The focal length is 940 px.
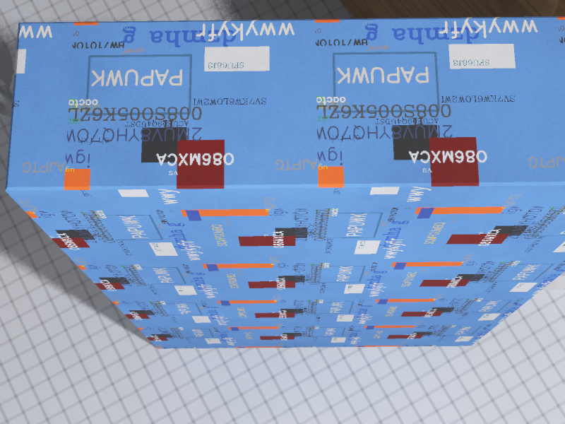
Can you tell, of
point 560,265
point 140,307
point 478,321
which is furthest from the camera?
point 478,321

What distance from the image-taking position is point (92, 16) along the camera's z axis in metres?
0.619

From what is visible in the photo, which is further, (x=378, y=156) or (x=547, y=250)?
(x=547, y=250)

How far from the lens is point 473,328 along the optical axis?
0.494m

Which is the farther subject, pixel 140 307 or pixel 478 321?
pixel 478 321

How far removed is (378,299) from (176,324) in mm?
113

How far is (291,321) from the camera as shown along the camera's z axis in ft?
1.540

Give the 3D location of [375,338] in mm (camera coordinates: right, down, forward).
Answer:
(52, 71, 525)

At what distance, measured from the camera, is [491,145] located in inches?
10.33

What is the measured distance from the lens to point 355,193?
0.266 metres

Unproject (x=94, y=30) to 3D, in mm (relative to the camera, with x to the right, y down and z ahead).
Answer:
(-55, -53, 274)

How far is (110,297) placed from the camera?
1.332 feet

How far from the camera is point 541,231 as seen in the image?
30.6 centimetres

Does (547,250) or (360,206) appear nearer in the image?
(360,206)

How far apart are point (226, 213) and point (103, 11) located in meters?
0.374

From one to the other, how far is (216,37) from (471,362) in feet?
1.110

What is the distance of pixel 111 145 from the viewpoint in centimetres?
26.4

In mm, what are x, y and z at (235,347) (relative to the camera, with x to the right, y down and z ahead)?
(-28, 80, 552)

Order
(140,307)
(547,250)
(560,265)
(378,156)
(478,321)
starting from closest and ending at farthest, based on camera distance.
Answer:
(378,156)
(547,250)
(560,265)
(140,307)
(478,321)

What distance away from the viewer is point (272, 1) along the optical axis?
620 mm

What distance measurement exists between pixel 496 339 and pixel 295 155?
0.331m

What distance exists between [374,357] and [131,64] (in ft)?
1.069

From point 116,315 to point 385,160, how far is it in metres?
0.336
